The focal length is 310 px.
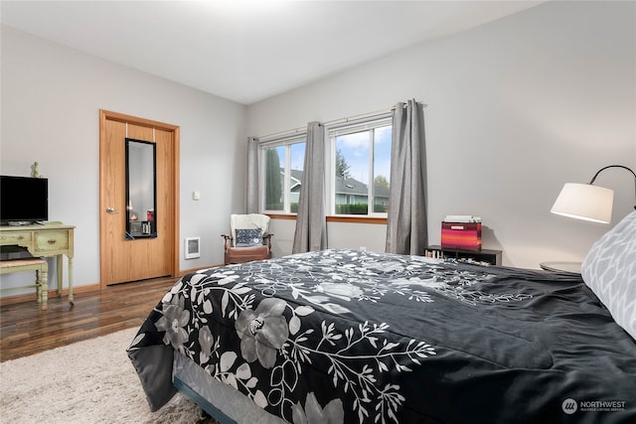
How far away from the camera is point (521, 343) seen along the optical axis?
74 cm

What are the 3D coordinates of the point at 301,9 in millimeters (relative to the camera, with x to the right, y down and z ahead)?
(-142, -1760, 2668)

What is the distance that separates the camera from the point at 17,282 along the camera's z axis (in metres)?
3.08

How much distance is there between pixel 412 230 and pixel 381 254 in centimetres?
123

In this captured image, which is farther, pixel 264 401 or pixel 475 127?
pixel 475 127

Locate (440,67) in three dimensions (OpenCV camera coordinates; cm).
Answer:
(126, -149, 316)

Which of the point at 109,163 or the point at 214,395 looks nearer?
the point at 214,395

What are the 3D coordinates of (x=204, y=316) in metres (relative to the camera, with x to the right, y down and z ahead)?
(-0.47, 0.43, 1.27)

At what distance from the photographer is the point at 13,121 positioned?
305 cm

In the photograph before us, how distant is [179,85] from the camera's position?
4.33 m

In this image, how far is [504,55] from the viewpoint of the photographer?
2.79 meters

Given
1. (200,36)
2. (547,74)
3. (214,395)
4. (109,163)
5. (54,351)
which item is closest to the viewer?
(214,395)

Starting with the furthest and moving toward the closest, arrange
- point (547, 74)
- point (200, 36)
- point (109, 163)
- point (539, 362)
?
point (109, 163), point (200, 36), point (547, 74), point (539, 362)

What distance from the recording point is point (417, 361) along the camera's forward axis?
0.71 meters

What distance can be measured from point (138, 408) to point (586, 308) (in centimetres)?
192

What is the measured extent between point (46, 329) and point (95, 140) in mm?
2167

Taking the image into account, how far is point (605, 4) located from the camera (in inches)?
91.3

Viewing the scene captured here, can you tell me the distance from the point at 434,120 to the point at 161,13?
2776mm

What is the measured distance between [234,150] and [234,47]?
1.94 m

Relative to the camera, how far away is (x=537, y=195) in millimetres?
2623

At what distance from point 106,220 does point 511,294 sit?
13.7ft

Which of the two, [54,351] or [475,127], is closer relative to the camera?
[54,351]

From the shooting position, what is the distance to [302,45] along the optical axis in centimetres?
326
